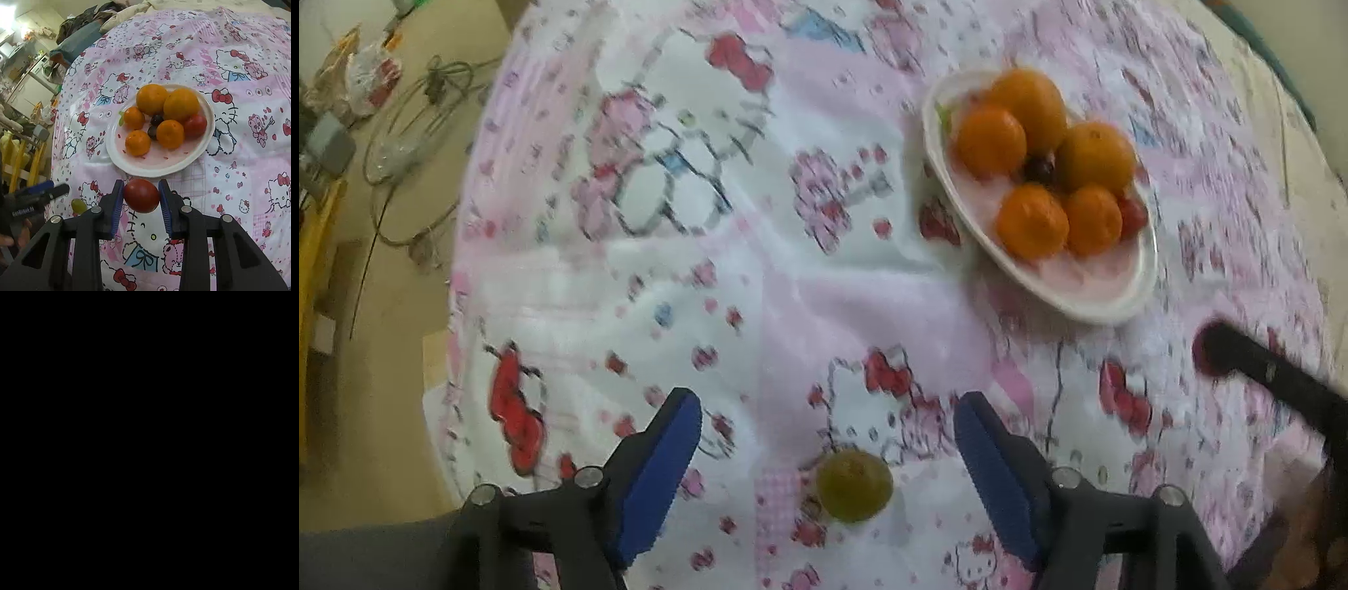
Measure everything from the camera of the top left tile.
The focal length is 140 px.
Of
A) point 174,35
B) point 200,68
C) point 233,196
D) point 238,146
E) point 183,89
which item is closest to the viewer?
point 233,196

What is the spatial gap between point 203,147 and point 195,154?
1.5 cm

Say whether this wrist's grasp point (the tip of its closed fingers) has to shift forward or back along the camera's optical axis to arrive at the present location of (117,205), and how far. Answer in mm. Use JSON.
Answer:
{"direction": "back", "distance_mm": 44}

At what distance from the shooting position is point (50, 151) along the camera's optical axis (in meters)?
1.38

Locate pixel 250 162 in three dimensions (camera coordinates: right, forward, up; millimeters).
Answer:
(153, 157, -24)

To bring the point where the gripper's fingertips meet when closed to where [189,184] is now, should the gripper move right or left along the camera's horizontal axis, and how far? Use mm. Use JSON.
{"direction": "right", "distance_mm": 64}

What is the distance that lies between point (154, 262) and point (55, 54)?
0.66 m

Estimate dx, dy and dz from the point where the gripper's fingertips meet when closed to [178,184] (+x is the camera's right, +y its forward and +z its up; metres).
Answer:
(0.050, 0.060, -0.015)

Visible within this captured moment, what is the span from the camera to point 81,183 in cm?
25.7

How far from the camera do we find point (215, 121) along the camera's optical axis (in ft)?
0.61

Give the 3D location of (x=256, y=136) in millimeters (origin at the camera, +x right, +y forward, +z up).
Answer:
(169, 159, 15)

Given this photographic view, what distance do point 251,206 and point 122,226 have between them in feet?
0.63

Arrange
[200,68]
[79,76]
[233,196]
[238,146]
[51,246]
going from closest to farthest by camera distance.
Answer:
[51,246]
[233,196]
[238,146]
[200,68]
[79,76]

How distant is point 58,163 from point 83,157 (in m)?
0.11

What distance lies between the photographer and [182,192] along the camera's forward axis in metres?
0.18

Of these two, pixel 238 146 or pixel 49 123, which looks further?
pixel 49 123

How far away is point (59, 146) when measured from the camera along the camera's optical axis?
0.39 meters

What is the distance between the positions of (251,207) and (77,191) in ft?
1.00

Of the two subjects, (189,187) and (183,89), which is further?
(183,89)

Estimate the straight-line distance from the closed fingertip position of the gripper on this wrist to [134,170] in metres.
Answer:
0.08

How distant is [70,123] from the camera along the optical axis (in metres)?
0.35

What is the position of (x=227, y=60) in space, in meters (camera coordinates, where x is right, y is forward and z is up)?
(0.196, 0.237, 0.201)

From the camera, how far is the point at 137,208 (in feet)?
0.36

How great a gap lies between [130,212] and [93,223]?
15.2cm

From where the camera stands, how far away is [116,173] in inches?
9.53

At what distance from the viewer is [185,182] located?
18.4cm

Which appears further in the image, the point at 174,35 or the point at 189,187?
the point at 174,35
